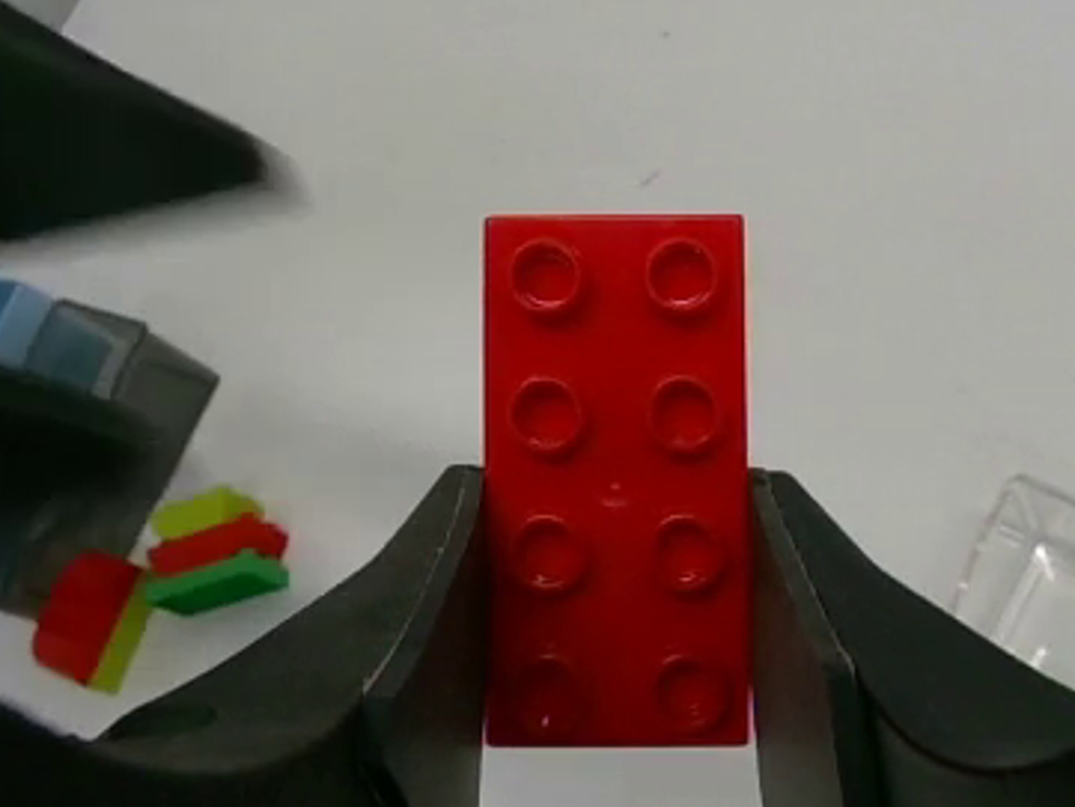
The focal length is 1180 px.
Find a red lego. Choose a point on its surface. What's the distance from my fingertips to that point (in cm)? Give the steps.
Where the fingertips would meet: pixel (622, 495), depth ≈ 14.9 cm
Red lego: pixel (611, 311), depth ≈ 13.8 cm
Ahead = object depth − fingertip depth = 13.8 − 14.9 = -1.1 cm
Right of the fingertips ≈ -0.1 cm
Down from the fingertips ≈ -2.3 cm
Distance = √(ahead² + right² + down²) = √((-1.1)² + (-0.1)² + (-2.3)²) = 2.6 cm
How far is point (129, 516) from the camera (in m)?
0.63
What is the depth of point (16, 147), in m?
0.24
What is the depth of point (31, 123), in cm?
23.5
